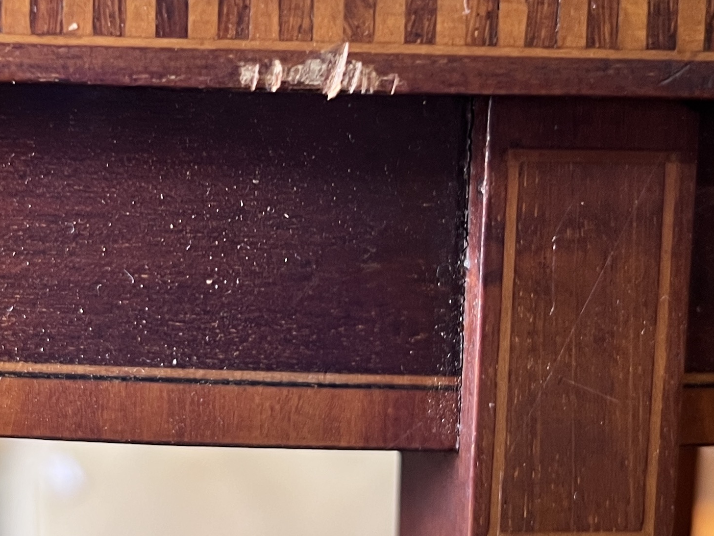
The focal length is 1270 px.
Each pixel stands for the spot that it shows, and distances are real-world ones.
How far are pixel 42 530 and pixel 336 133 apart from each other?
0.70 metres

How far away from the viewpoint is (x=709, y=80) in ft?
0.76

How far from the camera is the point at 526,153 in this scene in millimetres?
232

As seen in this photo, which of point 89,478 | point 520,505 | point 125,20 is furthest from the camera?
point 89,478

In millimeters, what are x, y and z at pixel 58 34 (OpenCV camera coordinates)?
(-50, -39, 208)

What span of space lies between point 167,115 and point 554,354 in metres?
0.08

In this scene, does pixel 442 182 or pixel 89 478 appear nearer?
pixel 442 182

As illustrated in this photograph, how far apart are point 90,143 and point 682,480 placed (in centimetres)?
32

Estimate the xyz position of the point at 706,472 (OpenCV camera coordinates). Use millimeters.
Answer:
(321, 187, 1258)

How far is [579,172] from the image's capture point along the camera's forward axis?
0.78 ft

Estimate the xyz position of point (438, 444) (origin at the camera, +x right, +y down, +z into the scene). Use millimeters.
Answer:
(15, 33, 252)

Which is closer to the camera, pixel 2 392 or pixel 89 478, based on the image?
pixel 2 392

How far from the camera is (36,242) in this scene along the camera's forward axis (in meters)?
0.23

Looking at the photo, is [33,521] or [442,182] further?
[33,521]

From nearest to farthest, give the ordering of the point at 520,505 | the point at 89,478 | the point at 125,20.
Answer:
1. the point at 125,20
2. the point at 520,505
3. the point at 89,478

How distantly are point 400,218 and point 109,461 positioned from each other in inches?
26.4

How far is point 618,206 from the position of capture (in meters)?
0.24

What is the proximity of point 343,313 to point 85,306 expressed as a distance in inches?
1.9

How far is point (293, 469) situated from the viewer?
35.3 inches

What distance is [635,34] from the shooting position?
0.22 metres

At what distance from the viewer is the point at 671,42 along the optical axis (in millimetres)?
227

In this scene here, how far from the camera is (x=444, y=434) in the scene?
0.83 feet
